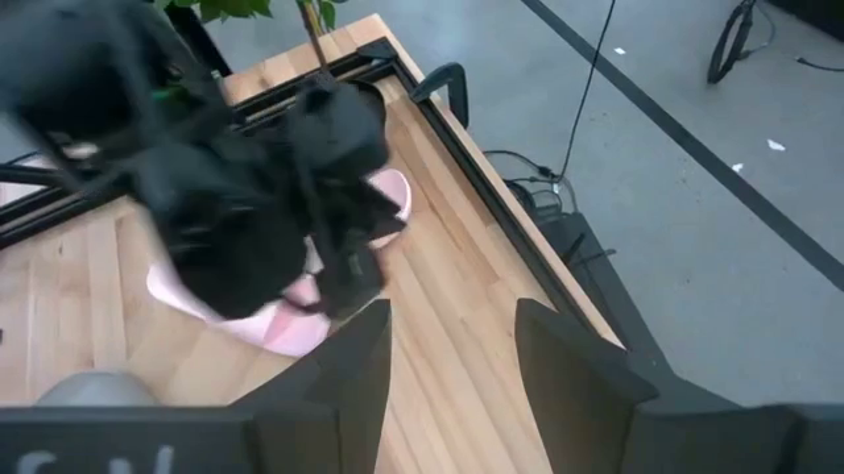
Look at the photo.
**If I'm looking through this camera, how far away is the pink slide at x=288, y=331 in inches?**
19.0

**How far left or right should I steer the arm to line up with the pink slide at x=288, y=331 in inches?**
6.3 to the left

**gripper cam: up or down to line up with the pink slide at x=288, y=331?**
down

